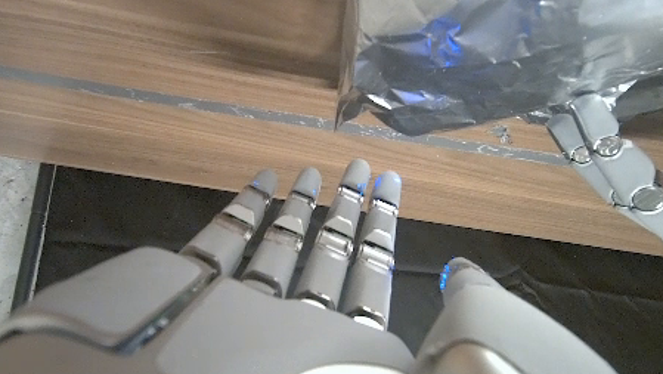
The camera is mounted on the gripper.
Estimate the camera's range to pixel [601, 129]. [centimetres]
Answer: 18.2
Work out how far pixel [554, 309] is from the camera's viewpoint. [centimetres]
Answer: 52.5
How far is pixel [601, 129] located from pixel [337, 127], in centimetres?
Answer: 18.1
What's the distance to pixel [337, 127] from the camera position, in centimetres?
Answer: 29.3
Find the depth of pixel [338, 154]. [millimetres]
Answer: 346
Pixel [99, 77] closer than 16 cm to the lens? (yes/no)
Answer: no
